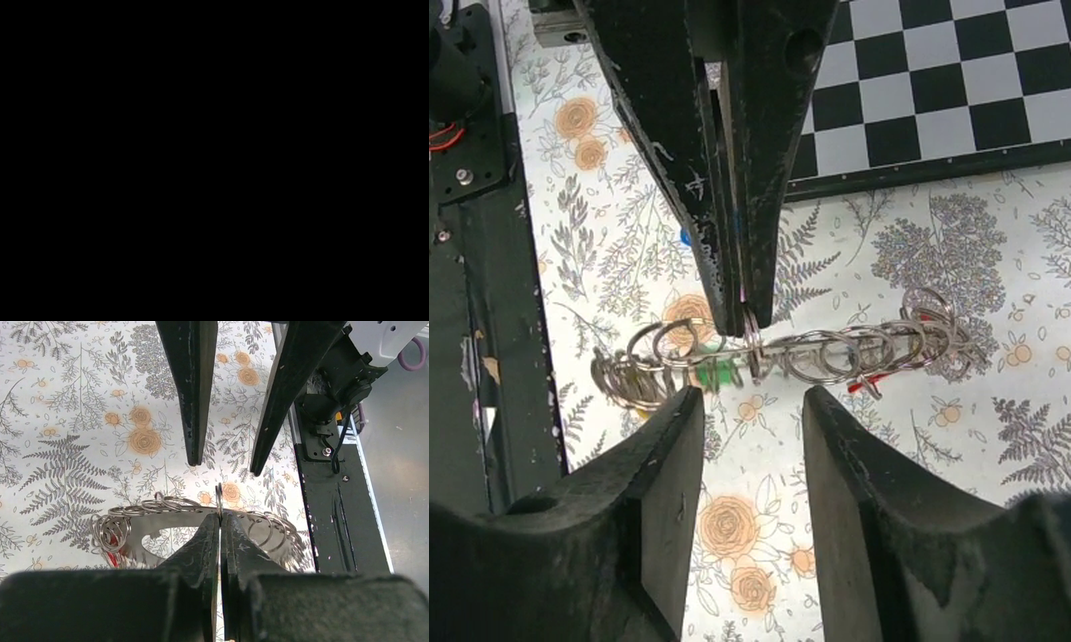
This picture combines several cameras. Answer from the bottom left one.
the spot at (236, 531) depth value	11.1 centimetres.
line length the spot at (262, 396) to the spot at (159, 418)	18.2 centimetres.
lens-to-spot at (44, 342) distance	43.8 centimetres.
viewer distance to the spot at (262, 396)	49.4 centimetres.
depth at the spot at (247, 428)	46.1 centimetres.
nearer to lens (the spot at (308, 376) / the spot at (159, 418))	The spot at (308, 376).
